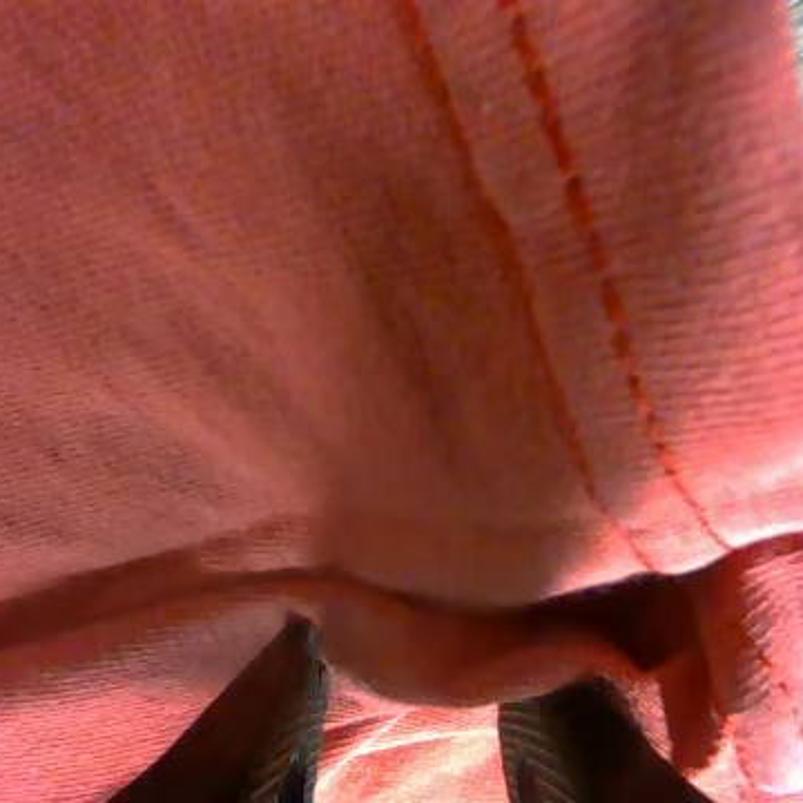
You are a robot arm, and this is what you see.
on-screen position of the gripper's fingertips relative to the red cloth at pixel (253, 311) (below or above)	below
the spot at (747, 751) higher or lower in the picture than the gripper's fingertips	lower
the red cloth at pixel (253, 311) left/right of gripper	left
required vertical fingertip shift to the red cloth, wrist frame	1.9 inches up
